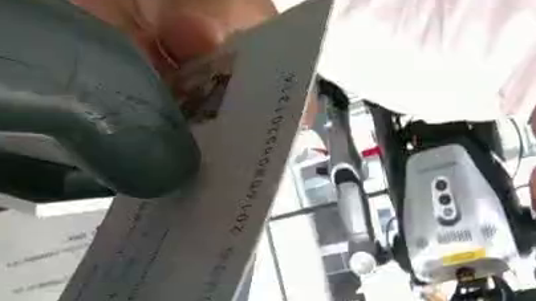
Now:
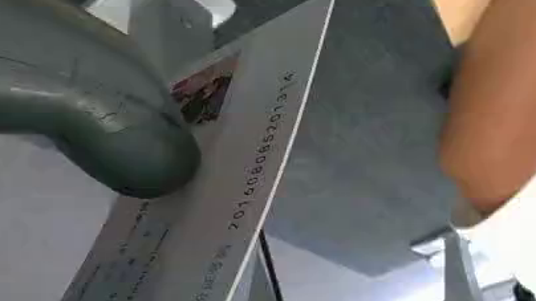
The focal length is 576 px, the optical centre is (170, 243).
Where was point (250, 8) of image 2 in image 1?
out of view
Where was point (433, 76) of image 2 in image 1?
out of view
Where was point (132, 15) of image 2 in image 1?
out of view
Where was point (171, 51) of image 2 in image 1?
out of view
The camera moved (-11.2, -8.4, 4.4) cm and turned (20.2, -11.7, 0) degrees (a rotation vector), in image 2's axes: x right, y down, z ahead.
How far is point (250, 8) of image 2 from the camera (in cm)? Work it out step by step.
In image 1: out of view, so can't triangulate
Estimated depth: about 144.3 cm
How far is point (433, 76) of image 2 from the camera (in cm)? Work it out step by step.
In image 1: out of view, so can't triangulate
Estimated depth: about 192.1 cm
